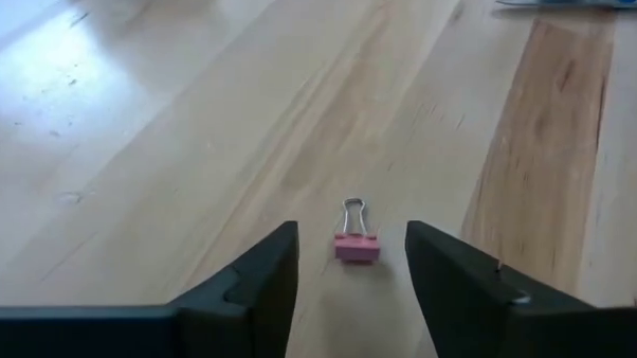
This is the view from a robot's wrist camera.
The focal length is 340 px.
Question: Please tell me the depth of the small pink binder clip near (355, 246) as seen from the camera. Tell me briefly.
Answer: 121 mm from the camera.

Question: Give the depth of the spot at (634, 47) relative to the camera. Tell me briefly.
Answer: Roughly 186 mm.

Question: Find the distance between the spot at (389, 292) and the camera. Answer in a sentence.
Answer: It's roughly 119 mm from the lens.

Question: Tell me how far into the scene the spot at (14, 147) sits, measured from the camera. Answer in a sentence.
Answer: The spot at (14, 147) sits about 141 mm away.

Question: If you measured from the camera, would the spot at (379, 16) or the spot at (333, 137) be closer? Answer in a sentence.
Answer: That would be the spot at (333, 137).

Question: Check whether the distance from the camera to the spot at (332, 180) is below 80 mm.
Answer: no

